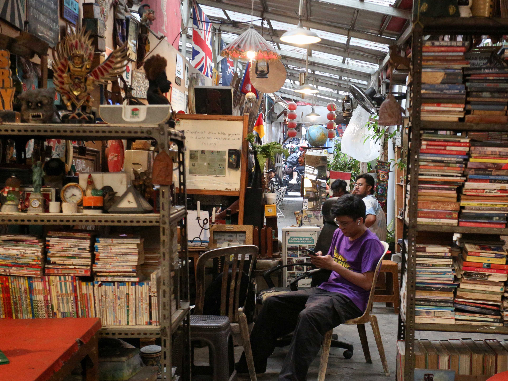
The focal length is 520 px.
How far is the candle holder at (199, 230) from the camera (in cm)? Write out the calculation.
Endpoints: (196, 211), (196, 245)
True size ≈ 31.9 cm
Size in pixels = 245 − 211 = 34 px
Depth = focal length × true size ÷ size in pixels = 520 × 31.9 ÷ 34 = 487.9 cm
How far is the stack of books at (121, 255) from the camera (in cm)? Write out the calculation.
Endpoints: (94, 257), (144, 257)
True size ≈ 23.5 cm
Size in pixels = 144 − 94 = 50 px
Depth = focal length × true size ÷ size in pixels = 520 × 23.5 ÷ 50 = 244.4 cm
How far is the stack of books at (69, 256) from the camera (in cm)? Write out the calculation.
Endpoints: (46, 248), (92, 248)
True size ≈ 22.3 cm
Size in pixels = 92 − 46 = 46 px
Depth = focal length × true size ÷ size in pixels = 520 × 22.3 ÷ 46 = 252.1 cm
